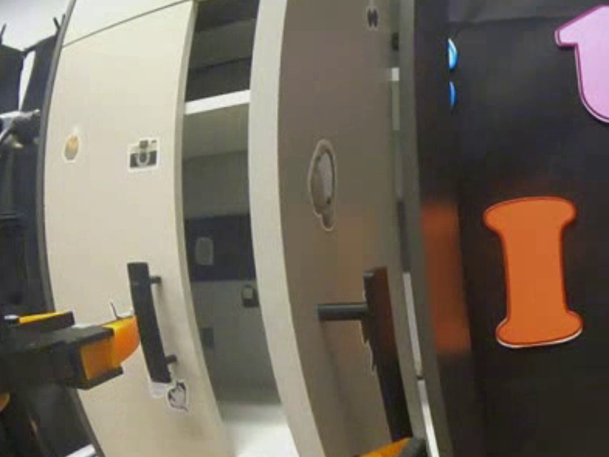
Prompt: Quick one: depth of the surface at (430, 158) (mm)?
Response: ~546 mm

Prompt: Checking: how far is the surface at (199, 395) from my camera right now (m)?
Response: ~0.466 m

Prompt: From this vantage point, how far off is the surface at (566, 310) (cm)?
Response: ~81.8 cm

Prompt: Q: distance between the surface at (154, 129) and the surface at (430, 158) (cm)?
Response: ~30.7 cm

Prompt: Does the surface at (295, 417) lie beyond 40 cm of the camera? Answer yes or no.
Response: no

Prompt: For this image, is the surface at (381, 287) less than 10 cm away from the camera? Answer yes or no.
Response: no

